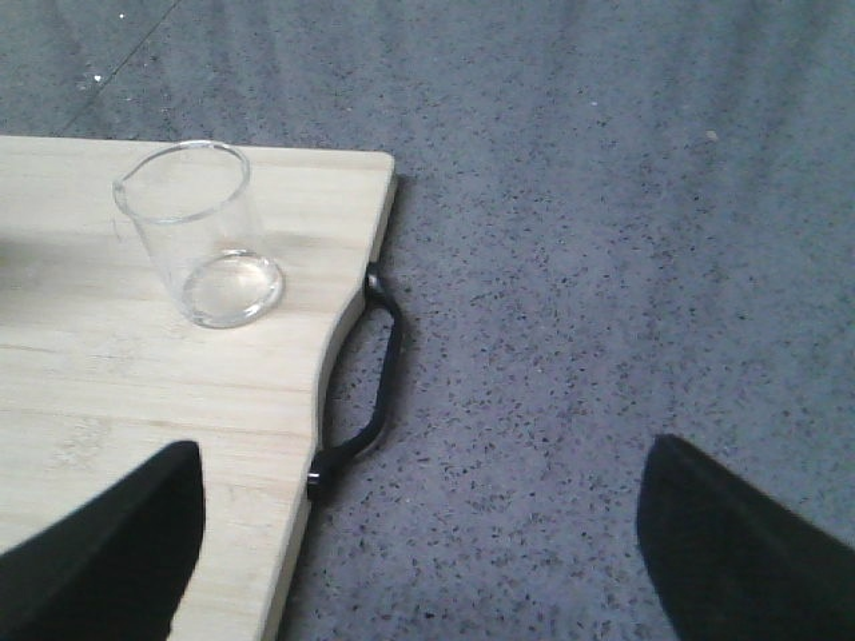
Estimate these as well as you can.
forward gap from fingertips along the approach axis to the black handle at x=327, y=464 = 9.6 cm
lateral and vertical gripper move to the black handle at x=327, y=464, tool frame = left: 3.6 cm / down: 6.0 cm
